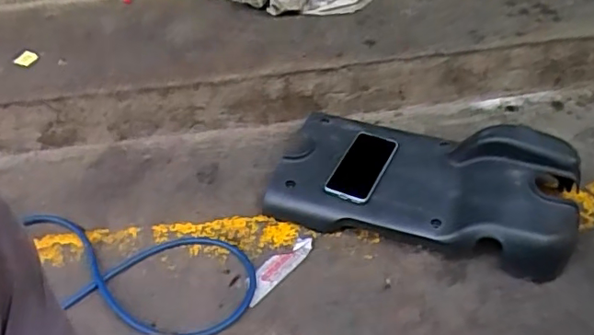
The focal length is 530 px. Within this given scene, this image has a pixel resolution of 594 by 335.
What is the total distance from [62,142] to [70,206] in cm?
16.0

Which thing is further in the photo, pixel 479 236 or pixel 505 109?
pixel 505 109

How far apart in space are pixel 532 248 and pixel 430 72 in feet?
1.329

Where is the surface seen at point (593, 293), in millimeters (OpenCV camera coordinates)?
(430, 182, 766)

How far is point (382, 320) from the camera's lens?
761mm

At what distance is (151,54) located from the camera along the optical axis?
3.448 feet

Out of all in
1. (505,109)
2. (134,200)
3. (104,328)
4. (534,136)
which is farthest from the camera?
(505,109)

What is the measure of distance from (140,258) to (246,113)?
0.352 metres

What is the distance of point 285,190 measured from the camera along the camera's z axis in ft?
2.959

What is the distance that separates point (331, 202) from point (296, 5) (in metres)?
0.450

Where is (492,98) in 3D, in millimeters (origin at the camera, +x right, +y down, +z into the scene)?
(395, -139, 1068)

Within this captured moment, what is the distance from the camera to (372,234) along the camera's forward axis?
2.819 ft

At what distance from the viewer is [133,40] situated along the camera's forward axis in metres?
1.078

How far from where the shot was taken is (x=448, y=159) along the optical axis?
2.956ft

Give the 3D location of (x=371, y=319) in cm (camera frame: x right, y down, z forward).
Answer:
(10.7, 22.0, 76.4)

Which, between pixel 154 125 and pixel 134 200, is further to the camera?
pixel 154 125

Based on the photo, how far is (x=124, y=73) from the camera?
100.3 centimetres

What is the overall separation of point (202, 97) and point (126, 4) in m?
0.393

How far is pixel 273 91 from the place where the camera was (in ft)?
3.307

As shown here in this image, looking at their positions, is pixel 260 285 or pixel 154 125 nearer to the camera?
pixel 260 285

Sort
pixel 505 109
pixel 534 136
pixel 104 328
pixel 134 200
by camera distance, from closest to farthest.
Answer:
pixel 104 328 → pixel 534 136 → pixel 134 200 → pixel 505 109

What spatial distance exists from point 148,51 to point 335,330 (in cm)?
65.6

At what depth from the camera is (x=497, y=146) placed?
2.797 ft
